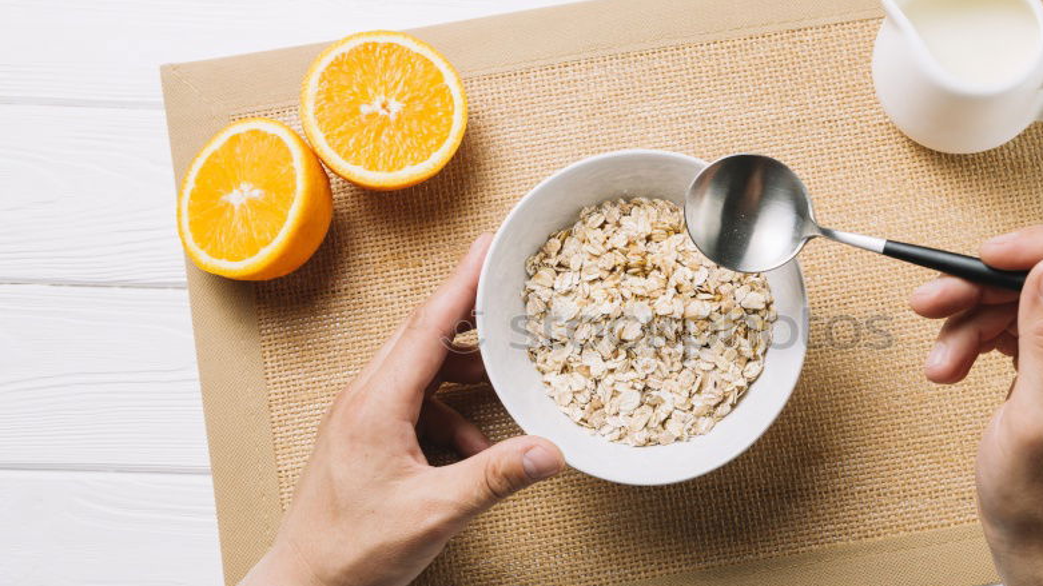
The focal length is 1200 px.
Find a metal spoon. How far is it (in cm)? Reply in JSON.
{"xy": [783, 222], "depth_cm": 50.3}
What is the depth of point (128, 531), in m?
0.56
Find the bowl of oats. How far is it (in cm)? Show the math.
Position in the image: (635, 326)
Endpoints: (520, 200), (747, 446)
Size in pixels = √((747 - 520)² + (446 - 200)²) = 335 px
Real size ≈ 14.1 cm
Distance = focal length × real size / size in pixels = 1200 × 14.1 / 335 = 50.5 cm
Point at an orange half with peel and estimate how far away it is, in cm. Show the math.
Position in the image: (383, 110)
Endpoints: (303, 80), (462, 138)
Size in pixels = √((462 - 303)² + (138 - 80)²) = 169 px
Real size ≈ 7.4 cm
Distance = focal length × real size / size in pixels = 1200 × 7.4 / 169 = 52.5 cm
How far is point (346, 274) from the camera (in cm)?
54.9
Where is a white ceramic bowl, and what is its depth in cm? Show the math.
Position in the image: (526, 379)
Endpoints: (521, 200), (729, 459)
Size in pixels = √((729 - 521)² + (459 - 200)²) = 332 px
Real size ≈ 13.8 cm
Distance = focal length × real size / size in pixels = 1200 × 13.8 / 332 = 49.9 cm
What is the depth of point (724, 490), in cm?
54.4
